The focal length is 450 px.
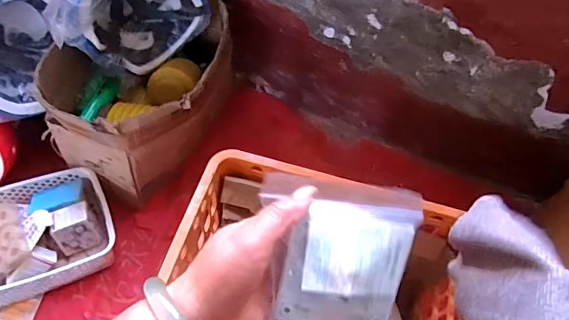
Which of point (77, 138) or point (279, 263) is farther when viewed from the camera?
point (77, 138)

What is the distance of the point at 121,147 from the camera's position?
722 millimetres

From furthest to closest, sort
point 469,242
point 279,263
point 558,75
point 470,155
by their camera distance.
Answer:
point 470,155, point 558,75, point 469,242, point 279,263

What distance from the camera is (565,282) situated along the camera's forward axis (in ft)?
0.931

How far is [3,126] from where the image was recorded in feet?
2.630

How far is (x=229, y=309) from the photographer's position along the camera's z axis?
0.285 metres

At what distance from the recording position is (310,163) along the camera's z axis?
1.038 metres

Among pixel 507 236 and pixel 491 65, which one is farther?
pixel 491 65

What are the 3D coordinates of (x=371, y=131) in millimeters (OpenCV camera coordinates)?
(198, -66, 1053)

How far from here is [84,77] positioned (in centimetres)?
87.1

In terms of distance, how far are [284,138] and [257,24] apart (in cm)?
25.4

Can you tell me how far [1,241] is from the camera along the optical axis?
772mm

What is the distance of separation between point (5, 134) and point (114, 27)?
11.13 inches

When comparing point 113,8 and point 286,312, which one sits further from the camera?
point 113,8

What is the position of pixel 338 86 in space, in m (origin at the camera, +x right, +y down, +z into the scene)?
(0.114, -0.160, 0.980)

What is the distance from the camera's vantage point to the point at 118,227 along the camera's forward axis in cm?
84.2

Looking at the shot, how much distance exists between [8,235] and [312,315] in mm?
669

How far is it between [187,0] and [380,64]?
38.4 cm

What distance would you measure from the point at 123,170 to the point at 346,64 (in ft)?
1.576

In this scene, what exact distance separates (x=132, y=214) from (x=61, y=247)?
137mm

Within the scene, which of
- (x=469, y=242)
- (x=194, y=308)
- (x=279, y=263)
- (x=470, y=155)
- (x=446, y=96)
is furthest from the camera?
(x=470, y=155)

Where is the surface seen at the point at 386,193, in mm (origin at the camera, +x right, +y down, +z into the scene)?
(72, 24, 327)

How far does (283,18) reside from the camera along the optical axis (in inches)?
35.03
